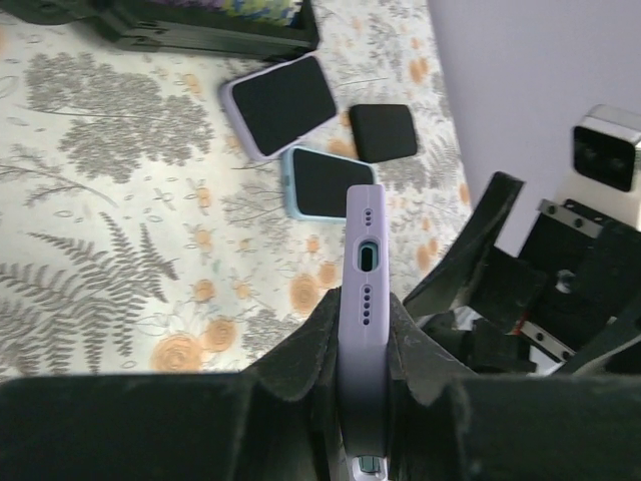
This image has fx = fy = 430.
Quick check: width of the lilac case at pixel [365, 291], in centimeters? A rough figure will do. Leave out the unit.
1
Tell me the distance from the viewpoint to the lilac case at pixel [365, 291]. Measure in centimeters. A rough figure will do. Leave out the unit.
11
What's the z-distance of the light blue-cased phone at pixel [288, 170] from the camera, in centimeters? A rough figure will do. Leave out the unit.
43
